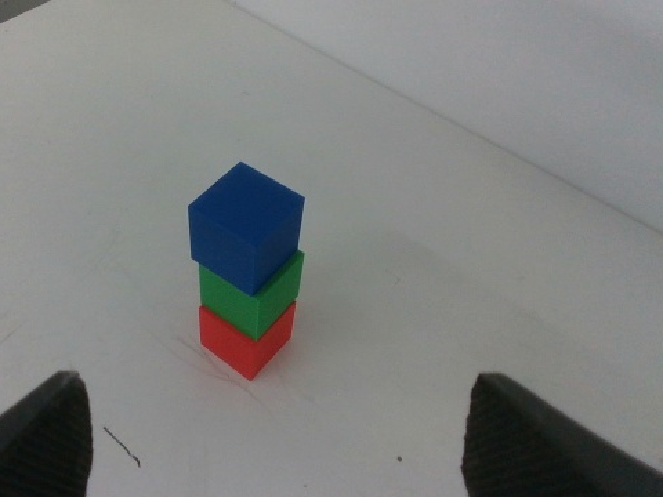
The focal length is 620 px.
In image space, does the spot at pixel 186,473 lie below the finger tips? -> yes
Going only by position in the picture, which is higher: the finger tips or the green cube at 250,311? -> the green cube at 250,311
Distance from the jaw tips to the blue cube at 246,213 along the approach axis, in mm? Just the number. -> 245
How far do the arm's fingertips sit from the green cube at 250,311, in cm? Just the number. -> 28.1
